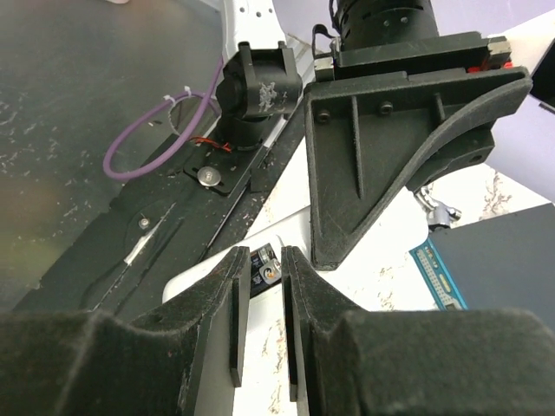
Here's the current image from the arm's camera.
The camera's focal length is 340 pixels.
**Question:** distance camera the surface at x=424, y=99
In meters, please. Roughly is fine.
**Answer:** roughly 0.16m

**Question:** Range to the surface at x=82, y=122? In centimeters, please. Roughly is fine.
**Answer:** roughly 43cm

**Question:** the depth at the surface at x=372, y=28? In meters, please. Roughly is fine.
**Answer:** roughly 0.18m

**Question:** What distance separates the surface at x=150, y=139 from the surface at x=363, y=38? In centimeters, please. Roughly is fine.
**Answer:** roughly 34cm

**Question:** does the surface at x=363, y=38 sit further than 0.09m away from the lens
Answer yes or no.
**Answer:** yes

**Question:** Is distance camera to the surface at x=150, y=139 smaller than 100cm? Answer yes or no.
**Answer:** yes

